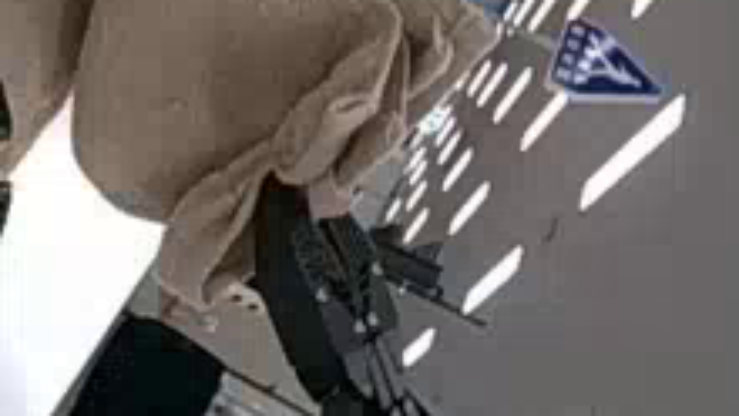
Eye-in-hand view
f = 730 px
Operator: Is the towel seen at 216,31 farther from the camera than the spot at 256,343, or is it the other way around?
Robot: spot at 256,343
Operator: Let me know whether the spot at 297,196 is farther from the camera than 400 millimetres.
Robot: no
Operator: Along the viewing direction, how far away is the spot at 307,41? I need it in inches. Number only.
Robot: 10.6
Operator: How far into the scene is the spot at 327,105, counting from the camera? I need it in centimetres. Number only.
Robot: 26.2
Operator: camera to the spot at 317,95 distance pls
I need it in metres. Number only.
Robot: 0.267
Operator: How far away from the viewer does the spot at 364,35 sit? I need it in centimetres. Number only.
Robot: 26.4
